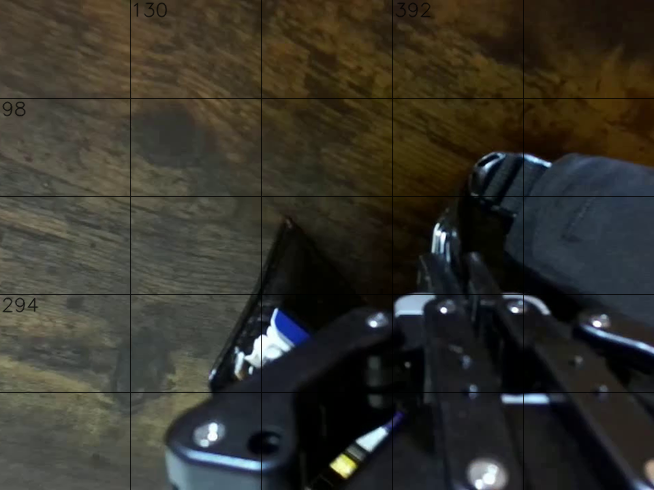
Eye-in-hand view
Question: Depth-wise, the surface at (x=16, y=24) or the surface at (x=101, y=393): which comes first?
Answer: surface at (x=16, y=24)

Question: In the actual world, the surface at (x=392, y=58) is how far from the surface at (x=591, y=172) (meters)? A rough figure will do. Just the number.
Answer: 0.09

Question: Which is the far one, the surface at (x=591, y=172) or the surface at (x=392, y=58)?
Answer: surface at (x=392, y=58)

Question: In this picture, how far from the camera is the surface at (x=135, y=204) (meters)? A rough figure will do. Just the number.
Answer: 0.21

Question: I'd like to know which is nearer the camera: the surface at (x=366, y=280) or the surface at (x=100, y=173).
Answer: surface at (x=100, y=173)

